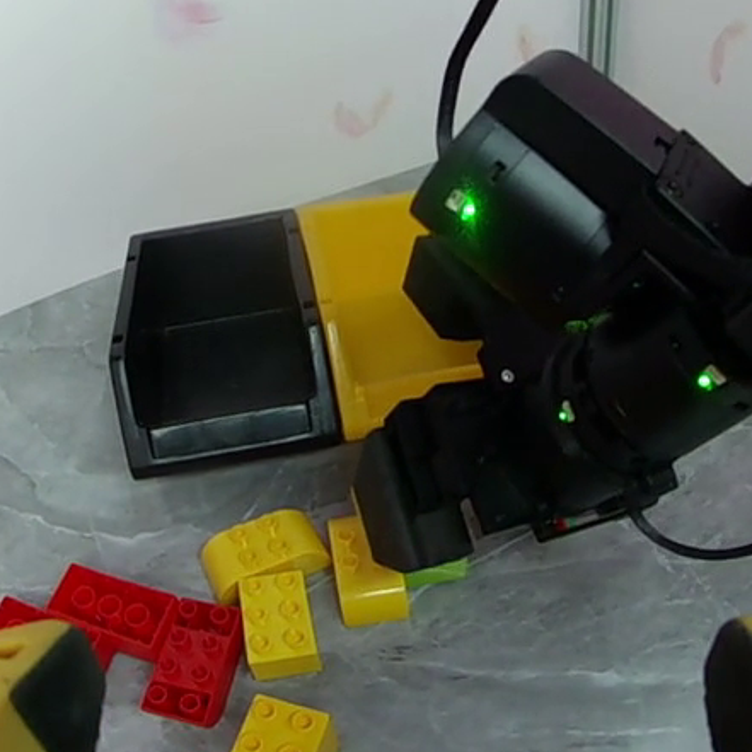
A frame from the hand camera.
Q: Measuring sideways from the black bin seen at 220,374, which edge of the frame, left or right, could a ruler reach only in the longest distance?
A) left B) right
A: B
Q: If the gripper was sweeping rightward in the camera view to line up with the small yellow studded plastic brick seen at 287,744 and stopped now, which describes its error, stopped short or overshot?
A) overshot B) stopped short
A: A
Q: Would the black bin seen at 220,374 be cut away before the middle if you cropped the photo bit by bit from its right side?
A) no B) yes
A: A
